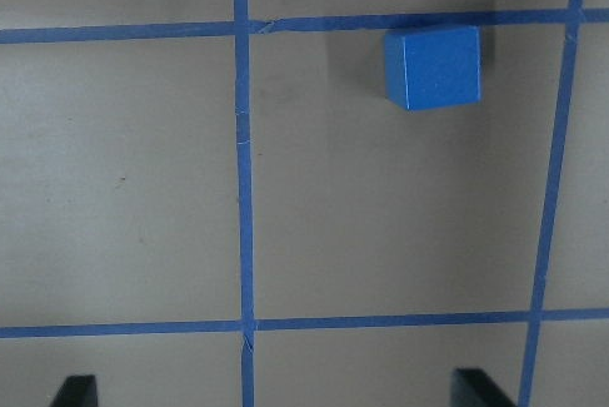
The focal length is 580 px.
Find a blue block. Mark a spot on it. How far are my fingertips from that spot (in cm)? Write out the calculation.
Where the fingertips would meet: at (271, 389), depth ≈ 16.0 cm
Blue block: at (434, 61), depth ≈ 37.2 cm
Ahead = object depth - fingertip depth = 37.2 - 16.0 = 21.2 cm
Right of the fingertips ≈ 11.9 cm
Down from the fingertips ≈ -13.0 cm
Straight-line distance = √(ahead² + right² + down²) = √(21.2² + 11.9² + (-13.0)²) = 27.6 cm
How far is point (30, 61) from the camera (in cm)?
42.2
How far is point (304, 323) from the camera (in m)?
0.480
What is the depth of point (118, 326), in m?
0.481
